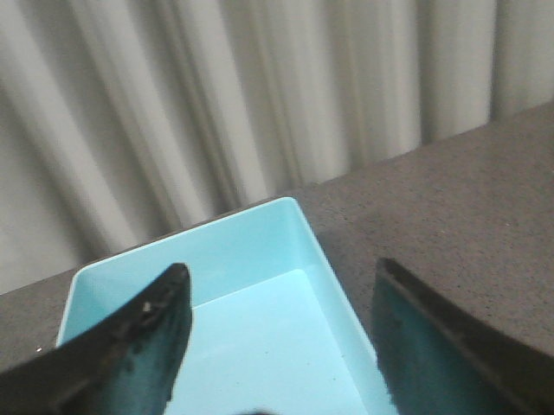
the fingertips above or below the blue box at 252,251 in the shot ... below
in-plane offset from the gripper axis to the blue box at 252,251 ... left by 1 in and down by 6 in
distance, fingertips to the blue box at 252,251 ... 15 in
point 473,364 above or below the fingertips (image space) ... below
